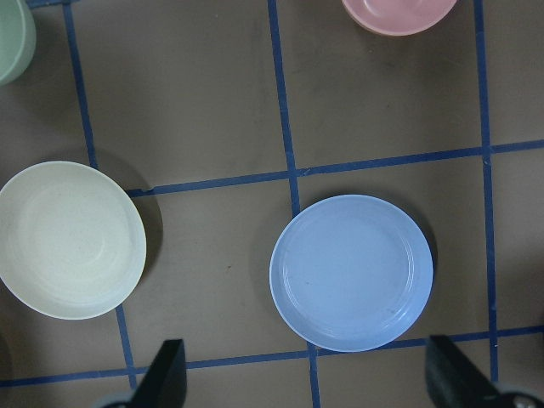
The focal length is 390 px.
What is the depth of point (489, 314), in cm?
51.0
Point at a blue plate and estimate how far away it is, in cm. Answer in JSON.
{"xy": [352, 261], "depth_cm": 50.0}
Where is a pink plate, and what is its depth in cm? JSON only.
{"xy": [388, 17], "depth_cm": 45.2}
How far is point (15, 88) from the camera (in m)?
0.48
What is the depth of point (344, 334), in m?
0.51
